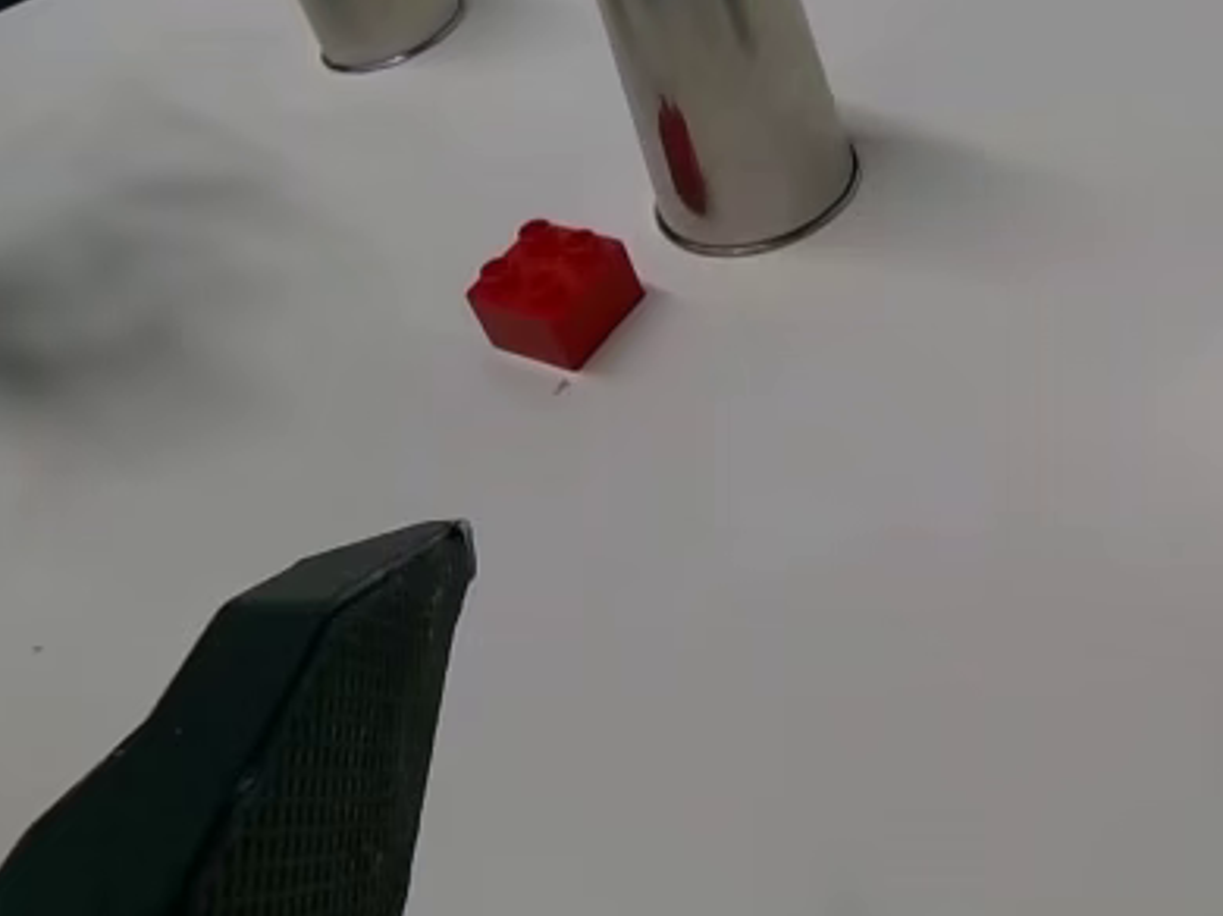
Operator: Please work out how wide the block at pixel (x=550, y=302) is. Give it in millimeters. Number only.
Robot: 40
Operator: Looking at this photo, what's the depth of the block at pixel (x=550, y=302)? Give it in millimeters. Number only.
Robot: 297
